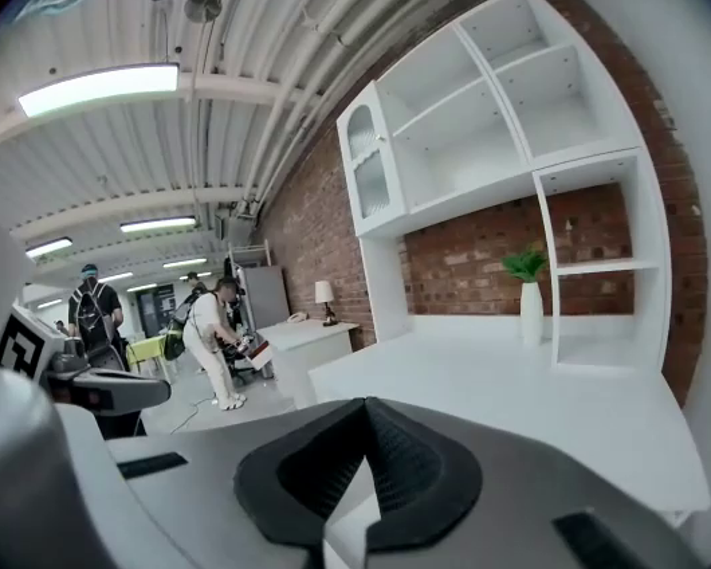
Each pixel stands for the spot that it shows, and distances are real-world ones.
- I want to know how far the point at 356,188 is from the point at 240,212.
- The distance is about 2.97 m.
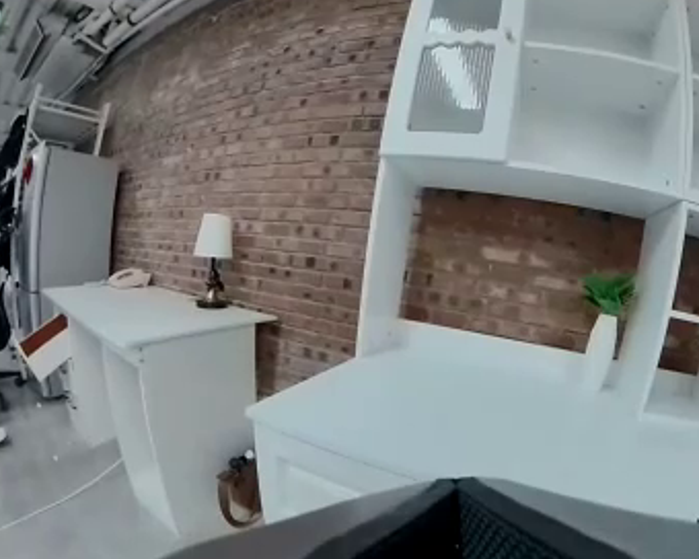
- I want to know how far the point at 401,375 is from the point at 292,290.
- The distance is about 0.72 m.
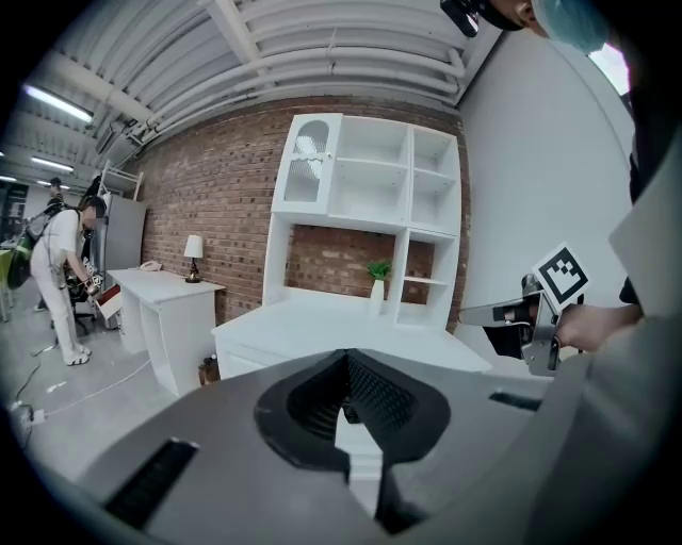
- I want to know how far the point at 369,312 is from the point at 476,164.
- The distance is about 1.42 m.
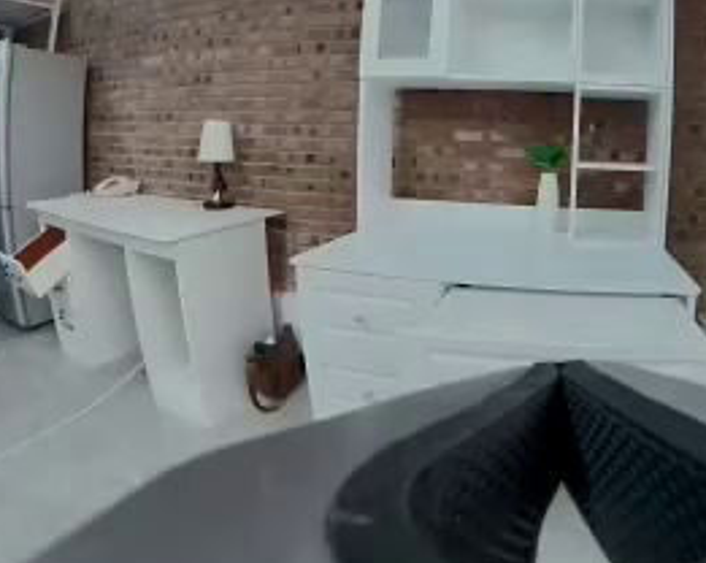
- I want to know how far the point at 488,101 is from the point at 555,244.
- The distance is about 0.64 m.
